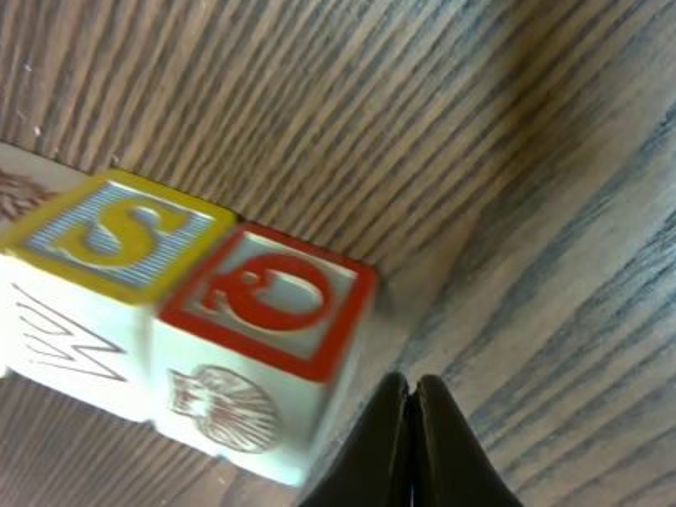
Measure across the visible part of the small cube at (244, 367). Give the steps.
Actual size ≈ 4.1 cm
Endpoints: (211, 453), (295, 240)
Apparent size = sqrt((295 - 211)^2 + (453 - 240)^2) = 229 px
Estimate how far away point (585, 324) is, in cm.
10.0
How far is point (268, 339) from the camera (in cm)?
8.6
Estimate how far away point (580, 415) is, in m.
0.112
